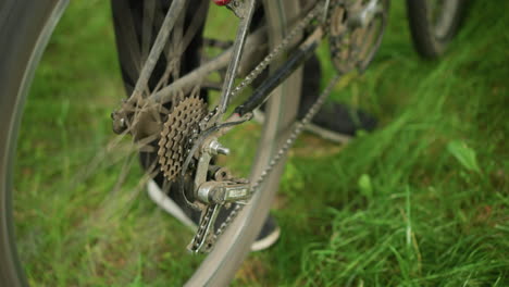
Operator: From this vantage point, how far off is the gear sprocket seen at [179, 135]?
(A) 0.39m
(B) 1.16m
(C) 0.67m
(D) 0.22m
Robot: B
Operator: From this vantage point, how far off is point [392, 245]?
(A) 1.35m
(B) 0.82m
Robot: A
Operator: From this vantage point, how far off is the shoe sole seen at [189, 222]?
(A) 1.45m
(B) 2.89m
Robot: A
